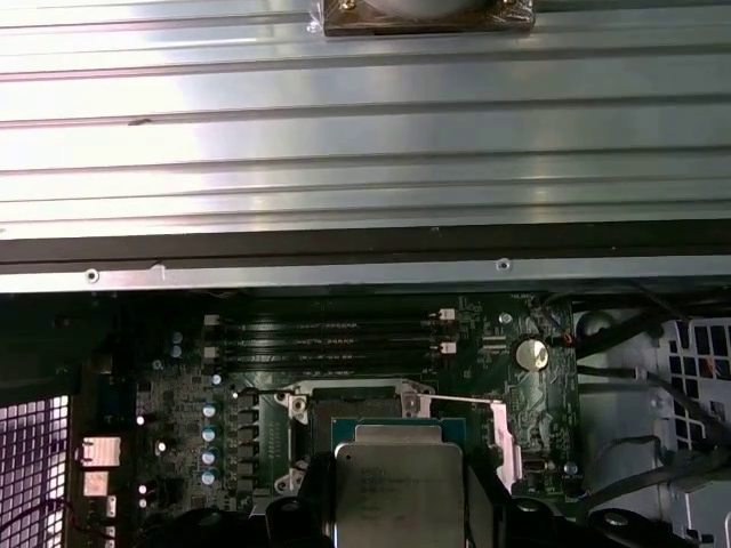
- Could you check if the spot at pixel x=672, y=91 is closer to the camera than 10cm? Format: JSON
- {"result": false}
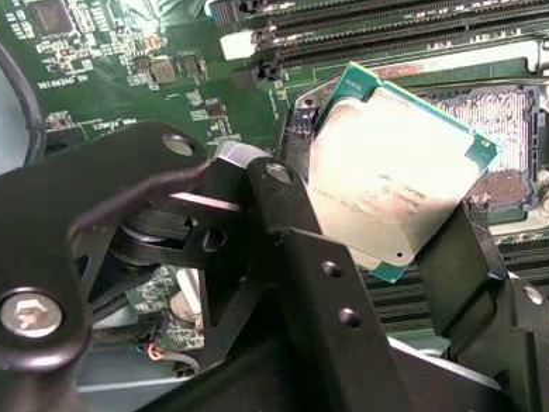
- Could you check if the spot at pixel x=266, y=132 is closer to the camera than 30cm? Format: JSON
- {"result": true}
